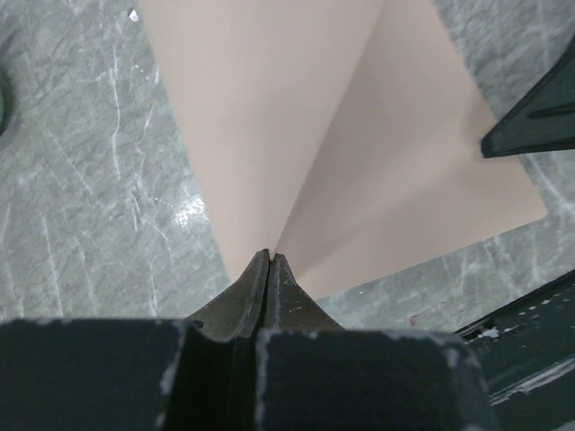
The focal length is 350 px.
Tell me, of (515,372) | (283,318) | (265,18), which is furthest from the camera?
(515,372)

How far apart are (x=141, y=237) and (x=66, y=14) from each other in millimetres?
235

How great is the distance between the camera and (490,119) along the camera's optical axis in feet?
0.95

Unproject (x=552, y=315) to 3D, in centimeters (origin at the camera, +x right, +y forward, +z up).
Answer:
(25.9, 33.9, -9.5)

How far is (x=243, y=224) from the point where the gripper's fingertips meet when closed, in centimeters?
19.3

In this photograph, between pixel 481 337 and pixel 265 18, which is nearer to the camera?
pixel 265 18

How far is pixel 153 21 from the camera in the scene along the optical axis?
0.34m

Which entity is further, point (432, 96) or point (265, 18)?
point (265, 18)

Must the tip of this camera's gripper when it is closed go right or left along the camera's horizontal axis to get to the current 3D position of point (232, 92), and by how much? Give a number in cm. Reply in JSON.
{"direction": "left", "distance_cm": 4.5}

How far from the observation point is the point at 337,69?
1.005ft

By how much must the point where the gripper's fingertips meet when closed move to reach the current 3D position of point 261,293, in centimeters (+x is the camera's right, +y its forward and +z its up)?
(-0.1, -5.2, -0.3)

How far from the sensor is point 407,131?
0.29 metres

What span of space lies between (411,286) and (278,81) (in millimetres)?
234

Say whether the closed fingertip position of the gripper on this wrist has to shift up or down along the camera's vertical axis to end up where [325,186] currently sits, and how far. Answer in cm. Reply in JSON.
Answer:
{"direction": "up", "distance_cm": 4.5}

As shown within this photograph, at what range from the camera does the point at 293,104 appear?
12.38 inches

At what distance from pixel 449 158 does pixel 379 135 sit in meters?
0.06

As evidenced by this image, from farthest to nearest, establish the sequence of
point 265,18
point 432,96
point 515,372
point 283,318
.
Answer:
1. point 515,372
2. point 265,18
3. point 432,96
4. point 283,318

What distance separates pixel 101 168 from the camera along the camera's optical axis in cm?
35.9

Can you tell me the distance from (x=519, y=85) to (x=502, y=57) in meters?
0.03

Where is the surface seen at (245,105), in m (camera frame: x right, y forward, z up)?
(-0.037, 0.325, 0.104)

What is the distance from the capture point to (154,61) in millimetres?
346

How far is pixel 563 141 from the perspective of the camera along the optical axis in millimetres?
214

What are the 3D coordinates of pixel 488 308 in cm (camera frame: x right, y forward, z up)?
(20.0, 34.4, -9.0)

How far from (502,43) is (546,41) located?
0.04m

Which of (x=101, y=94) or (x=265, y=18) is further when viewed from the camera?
(x=101, y=94)

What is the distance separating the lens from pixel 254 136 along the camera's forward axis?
32.5 cm

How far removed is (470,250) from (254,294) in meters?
0.31
